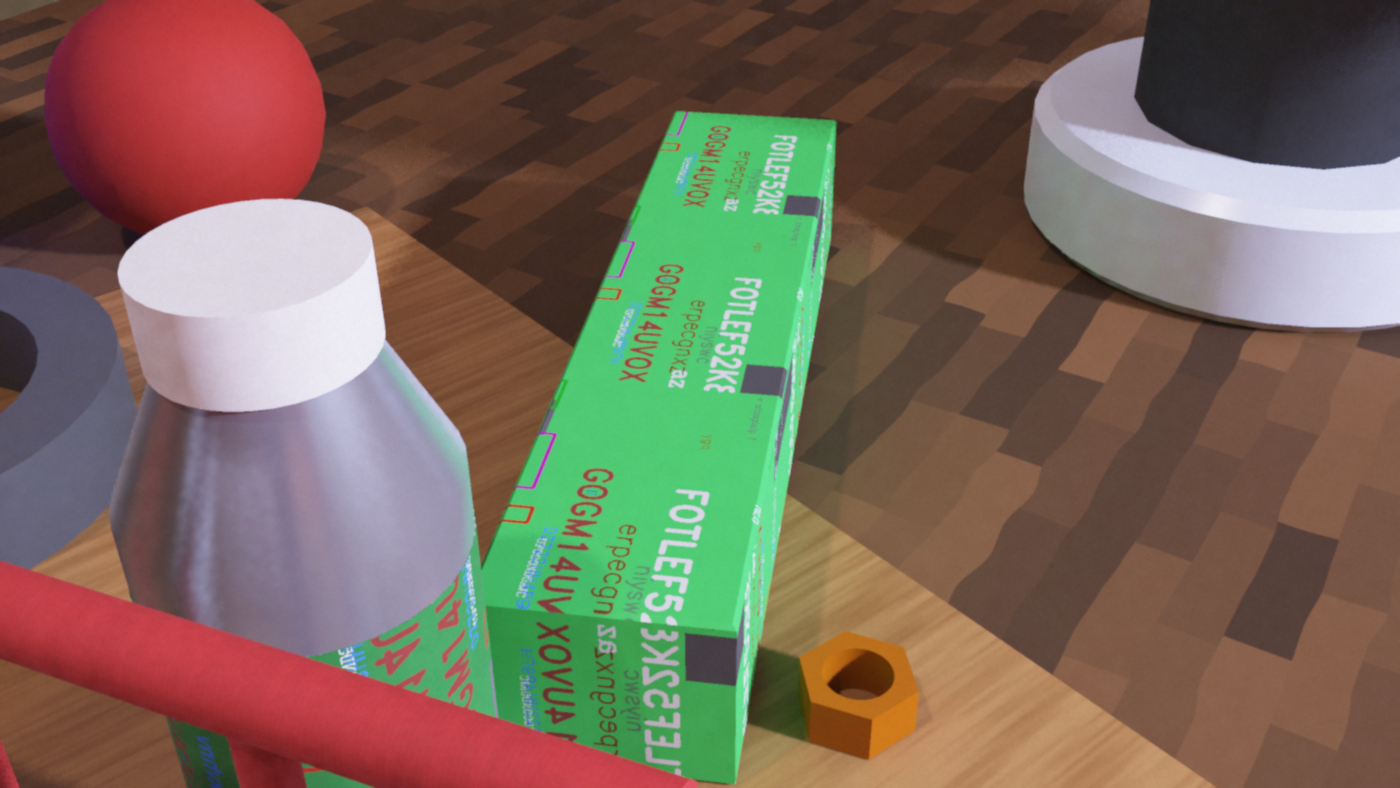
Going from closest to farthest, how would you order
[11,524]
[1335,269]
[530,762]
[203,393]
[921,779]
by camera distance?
[530,762], [203,393], [921,779], [11,524], [1335,269]

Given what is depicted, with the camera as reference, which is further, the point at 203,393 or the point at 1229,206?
the point at 1229,206

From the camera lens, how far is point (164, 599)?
0.600 ft

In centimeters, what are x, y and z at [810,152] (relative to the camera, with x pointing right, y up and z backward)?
(2.9, 6.2, -37.8)

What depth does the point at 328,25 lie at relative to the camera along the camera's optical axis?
574 millimetres

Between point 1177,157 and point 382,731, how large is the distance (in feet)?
1.019

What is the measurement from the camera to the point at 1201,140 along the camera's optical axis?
38.9cm

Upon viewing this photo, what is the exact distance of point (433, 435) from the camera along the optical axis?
0.193m

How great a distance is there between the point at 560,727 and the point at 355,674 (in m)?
0.115

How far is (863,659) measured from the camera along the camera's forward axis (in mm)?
266

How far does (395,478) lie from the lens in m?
0.184

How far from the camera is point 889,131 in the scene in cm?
48.6

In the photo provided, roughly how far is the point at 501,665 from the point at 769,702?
0.053m

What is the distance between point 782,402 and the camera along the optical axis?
0.287 m

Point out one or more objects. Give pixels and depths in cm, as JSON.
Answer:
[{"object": "bottle", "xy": [293, 464], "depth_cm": 17.7}]

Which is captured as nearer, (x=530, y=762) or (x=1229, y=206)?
(x=530, y=762)

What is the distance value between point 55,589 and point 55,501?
167 millimetres

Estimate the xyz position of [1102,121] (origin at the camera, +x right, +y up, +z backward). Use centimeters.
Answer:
(11.2, 7.6, -40.6)
